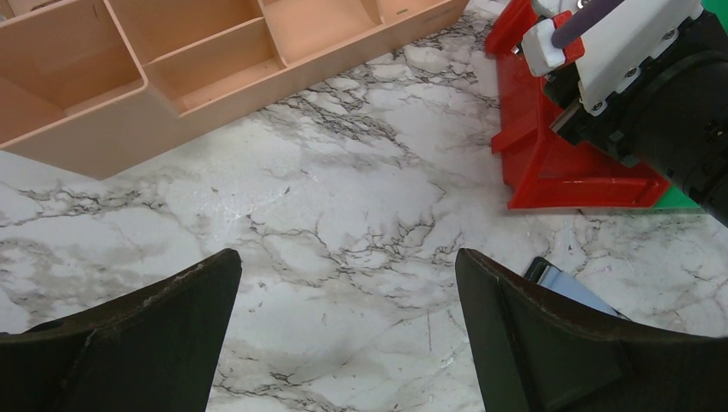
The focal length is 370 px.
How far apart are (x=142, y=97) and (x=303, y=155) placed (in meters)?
0.119

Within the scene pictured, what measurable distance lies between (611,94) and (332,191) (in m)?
0.192

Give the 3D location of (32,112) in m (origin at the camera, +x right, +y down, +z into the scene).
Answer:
(-0.215, -0.063, 0.236)

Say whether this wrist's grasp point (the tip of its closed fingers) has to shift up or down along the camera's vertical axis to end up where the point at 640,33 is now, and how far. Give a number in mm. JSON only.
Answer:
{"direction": "up", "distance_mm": 90}

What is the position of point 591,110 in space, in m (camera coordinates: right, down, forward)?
(0.117, -0.052, 0.192)

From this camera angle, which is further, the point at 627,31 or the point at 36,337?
the point at 627,31

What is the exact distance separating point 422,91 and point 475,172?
0.082 meters

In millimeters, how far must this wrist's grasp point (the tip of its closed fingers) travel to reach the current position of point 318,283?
146

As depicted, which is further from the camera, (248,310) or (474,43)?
(474,43)

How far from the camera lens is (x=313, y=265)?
288mm

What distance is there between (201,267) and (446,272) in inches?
8.63

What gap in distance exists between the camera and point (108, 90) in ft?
0.922

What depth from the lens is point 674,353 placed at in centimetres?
4.7

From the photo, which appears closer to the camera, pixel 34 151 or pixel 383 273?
pixel 34 151

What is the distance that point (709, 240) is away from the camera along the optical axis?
331 millimetres

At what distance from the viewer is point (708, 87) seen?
0.170m

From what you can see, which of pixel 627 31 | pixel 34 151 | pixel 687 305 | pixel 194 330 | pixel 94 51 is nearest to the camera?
pixel 194 330

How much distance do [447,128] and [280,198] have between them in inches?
5.92

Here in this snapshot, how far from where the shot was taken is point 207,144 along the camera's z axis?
289mm

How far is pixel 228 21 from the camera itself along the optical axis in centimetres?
27.6

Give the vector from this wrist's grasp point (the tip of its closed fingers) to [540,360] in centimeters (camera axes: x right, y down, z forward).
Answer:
(4.5, 1.4, -6.8)

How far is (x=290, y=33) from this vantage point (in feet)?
0.922

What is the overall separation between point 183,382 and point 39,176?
0.268 meters

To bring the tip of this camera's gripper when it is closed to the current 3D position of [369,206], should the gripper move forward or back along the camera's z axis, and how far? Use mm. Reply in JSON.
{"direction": "forward", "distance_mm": 149}

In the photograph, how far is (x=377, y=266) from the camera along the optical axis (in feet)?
0.964

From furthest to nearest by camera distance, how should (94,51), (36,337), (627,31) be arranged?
1. (94,51)
2. (627,31)
3. (36,337)

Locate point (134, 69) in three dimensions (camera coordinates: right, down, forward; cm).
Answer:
(-17.5, -10.5, 27.5)
